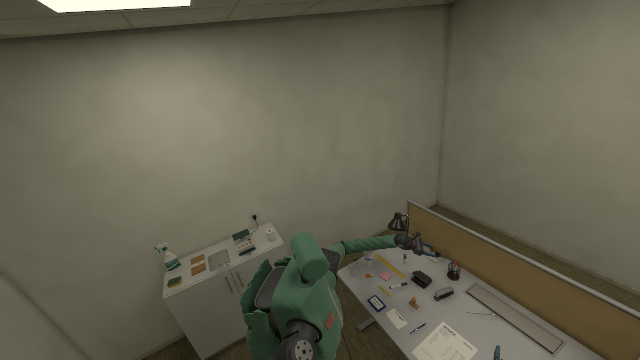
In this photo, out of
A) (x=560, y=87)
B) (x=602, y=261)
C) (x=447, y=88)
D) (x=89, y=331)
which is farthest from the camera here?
(x=447, y=88)

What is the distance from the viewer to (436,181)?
3.743m

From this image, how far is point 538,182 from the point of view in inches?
101.68

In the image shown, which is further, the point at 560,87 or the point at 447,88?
the point at 447,88

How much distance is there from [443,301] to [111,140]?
257.5 cm

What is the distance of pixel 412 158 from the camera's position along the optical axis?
3.312 metres

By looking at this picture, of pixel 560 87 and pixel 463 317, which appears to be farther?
pixel 560 87

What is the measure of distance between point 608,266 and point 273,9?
3.747m

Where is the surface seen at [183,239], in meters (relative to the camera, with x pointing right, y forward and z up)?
(-1.237, 2.188, -0.539)

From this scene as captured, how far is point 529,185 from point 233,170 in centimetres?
314.1

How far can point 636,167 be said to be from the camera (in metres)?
1.954

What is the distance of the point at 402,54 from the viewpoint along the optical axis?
8.815 ft

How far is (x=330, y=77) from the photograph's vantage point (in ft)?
7.768

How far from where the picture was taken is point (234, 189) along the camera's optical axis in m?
2.266

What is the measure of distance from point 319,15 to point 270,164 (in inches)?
55.32

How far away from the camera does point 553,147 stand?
237.5 centimetres

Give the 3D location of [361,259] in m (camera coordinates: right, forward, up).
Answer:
(0.358, 2.080, -0.685)

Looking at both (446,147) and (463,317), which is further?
(446,147)

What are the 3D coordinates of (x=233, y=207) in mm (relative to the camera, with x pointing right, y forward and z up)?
(-830, 2317, -264)

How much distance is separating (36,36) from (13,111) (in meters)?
0.471

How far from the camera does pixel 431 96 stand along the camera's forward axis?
3.108 meters

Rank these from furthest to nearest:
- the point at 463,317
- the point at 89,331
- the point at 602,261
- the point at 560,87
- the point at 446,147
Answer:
the point at 446,147 → the point at 602,261 → the point at 560,87 → the point at 89,331 → the point at 463,317

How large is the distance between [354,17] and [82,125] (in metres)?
2.354
